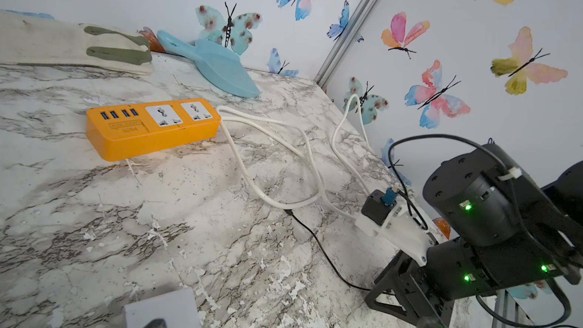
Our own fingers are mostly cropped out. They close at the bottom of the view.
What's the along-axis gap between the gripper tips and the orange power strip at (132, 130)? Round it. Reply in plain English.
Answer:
In the pointing direction, the distance still to close between the jaws and the orange power strip at (132, 130) is 22 cm.
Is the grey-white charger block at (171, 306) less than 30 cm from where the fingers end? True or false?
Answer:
True.
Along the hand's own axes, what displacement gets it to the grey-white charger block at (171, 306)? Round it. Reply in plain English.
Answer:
In the end effector's own frame, reaching the grey-white charger block at (171, 306) takes a move of 9 cm to the left, 9 cm down and 8 cm forward.
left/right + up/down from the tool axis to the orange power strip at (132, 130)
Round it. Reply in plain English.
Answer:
To aim the arm at the orange power strip at (132, 130), jog it 18 cm to the left and 1 cm up.
